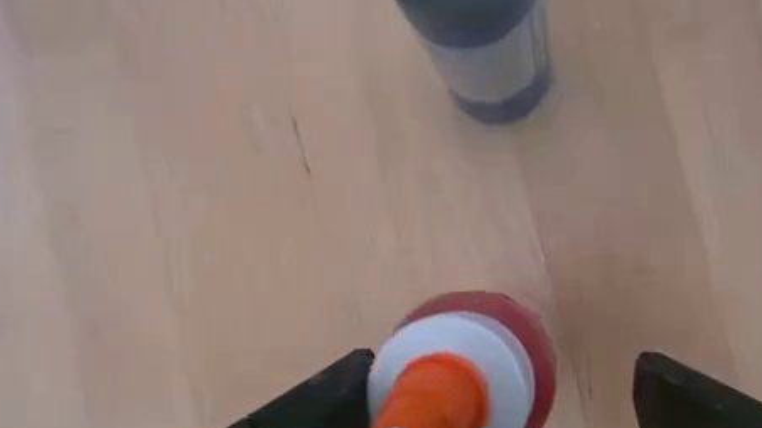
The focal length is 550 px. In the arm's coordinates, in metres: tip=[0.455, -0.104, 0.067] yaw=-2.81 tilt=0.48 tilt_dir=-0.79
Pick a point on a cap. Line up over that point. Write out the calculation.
Cap: pixel (423, 359)
Spot straight below the gripper: (510, 388)
Gap right in the picture ≈ -0.010 m
Gap up in the picture ≈ 0.007 m
Picture right, in the arm's axes = (cos(yaw), sin(yaw)) = (cos(-2.81), sin(-2.81)) = (-0.946, -0.326)
Picture up, in the arm's axes = (-sin(yaw), cos(yaw)) = (0.326, -0.946)
Move = gap right × picture right + gap up × picture up = -0.010 × (-0.946, -0.326) + 0.007 × (0.326, -0.946) = (0.012, -0.003) m
Goal = tip + move = (0.455, -0.104) + (0.012, -0.003) = (0.467, -0.107) m
Distance to move = √(0.012² + (-0.003)²) = 0.012 m
Lined up before the move (within 0.02 m)? 0.012 < 0.02, so yes
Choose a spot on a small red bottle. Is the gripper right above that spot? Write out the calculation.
Small red bottle: pixel (467, 386)
Spot straight below the gripper: (510, 388)
Gap right in the picture ≈ -0.003 m
Gap up in the picture ≈ 0.002 m
Picture right, in the arm's axes = (cos(yaw), sin(yaw)) = (cos(-2.81), sin(-2.81)) = (-0.946, -0.326)
Picture up, in the arm's axes = (-sin(yaw), cos(yaw)) = (0.326, -0.946)
Move = gap right × picture right + gap up × picture up = -0.003 × (-0.946, -0.326) + 0.002 × (0.326, -0.946) = (0.003, -0.001) m
Goal = tip + move = (0.455, -0.104) + (0.003, -0.001) = (0.458, -0.105) m
Distance to move = √(0.003² + (-0.001)²) = 0.003 m
Lined up (within 0.02 m)? 0.003 < 0.02, so yes
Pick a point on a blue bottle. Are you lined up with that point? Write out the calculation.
Blue bottle: pixel (476, 56)
Spot straight below the gripper: (510, 388)
Gap right in the picture ≈ -0.009 m
Gap up in the picture ≈ 0.077 m
Picture right, in the arm's axes = (cos(yaw), sin(yaw)) = (cos(-2.81), sin(-2.81)) = (-0.946, -0.326)
Picture up, in the arm's axes = (-sin(yaw), cos(yaw)) = (0.326, -0.946)
Move = gap right × picture right + gap up × picture up = -0.009 × (-0.946, -0.326) + 0.077 × (0.326, -0.946) = (0.034, -0.070) m
Goal = tip + move = (0.455, -0.104) + (0.034, -0.070) = (0.489, -0.174) m
Distance to move = √(0.034² + (-0.070)²) = 0.078 m
Lined up (within 0.02 m)? 0.078 ≥ 0.02, so no
